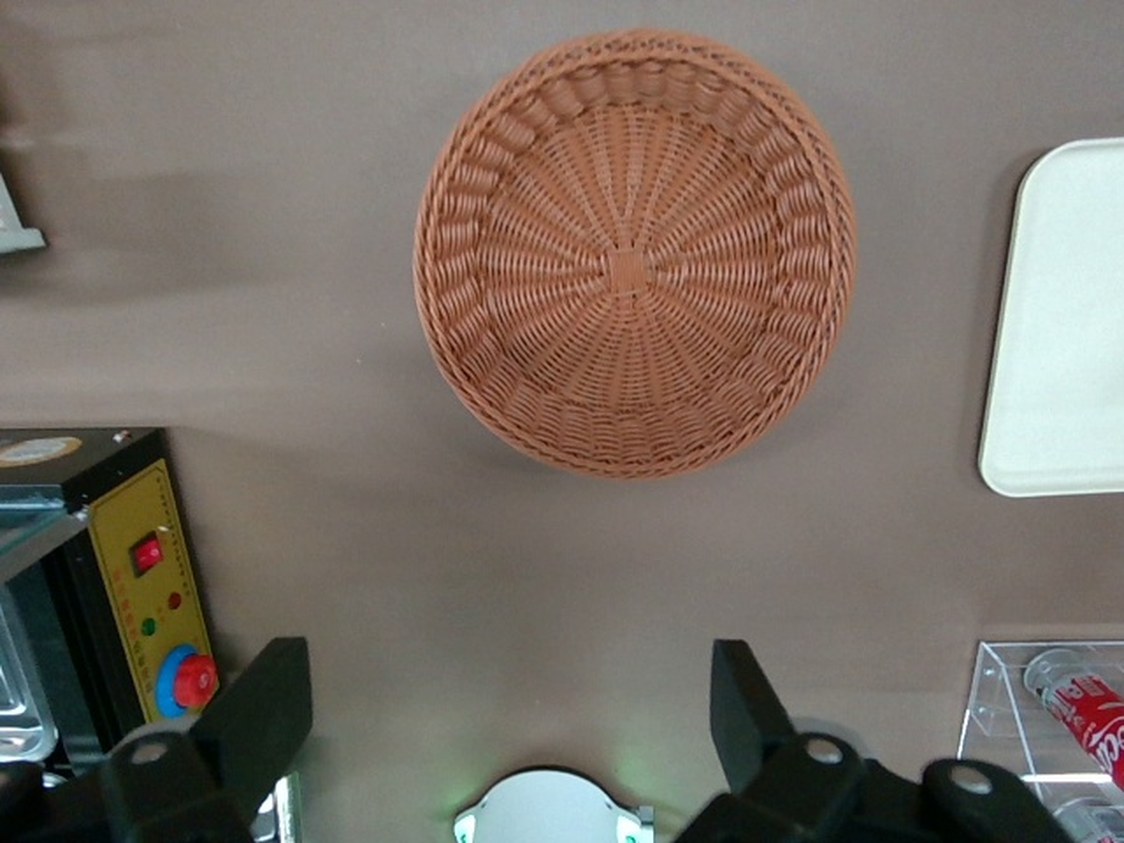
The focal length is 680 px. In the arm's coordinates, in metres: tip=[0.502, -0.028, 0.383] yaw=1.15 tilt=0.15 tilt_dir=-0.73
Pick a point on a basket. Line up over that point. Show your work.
Basket: pixel (634, 252)
Where the gripper would land: (569, 351)
Offset right in the picture ≈ 0.047 m
Offset up in the picture ≈ 0.071 m
Picture right, in the arm's axes = (cos(yaw), sin(yaw)) = (cos(1.15), sin(1.15)) = (0.408, 0.913)
Picture up, in the arm's axes = (-sin(yaw), cos(yaw)) = (-0.913, 0.408)
Move = offset right × picture right + offset up × picture up = 0.047 × (0.408, 0.913) + 0.071 × (-0.913, 0.408) = (-0.046, 0.072) m
New position = tip + move = (0.502, -0.028) + (-0.046, 0.072) = (0.456, 0.044) m
Length of the move = √((-0.046)² + 0.072²) = 0.085 m
Lined up before the move (within 0.02 m)? 0.085 ≥ 0.02, so no
